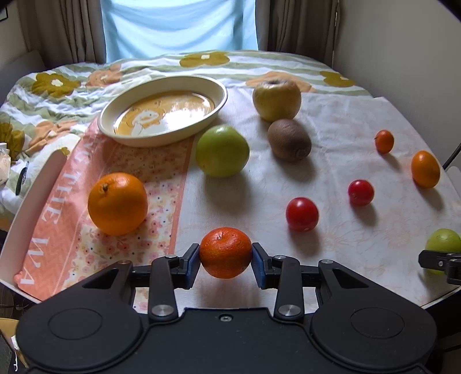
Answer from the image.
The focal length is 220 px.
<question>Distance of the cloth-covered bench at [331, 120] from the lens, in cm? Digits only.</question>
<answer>31.6</answer>
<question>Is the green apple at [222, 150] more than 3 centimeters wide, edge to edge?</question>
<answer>yes</answer>
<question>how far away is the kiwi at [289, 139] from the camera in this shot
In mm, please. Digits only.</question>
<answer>234</answer>
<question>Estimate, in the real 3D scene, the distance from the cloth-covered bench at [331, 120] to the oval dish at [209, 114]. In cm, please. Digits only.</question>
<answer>21.1</answer>
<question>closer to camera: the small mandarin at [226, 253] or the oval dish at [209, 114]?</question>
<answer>small mandarin</answer>
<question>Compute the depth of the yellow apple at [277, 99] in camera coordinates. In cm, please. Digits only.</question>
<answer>26.7</answer>
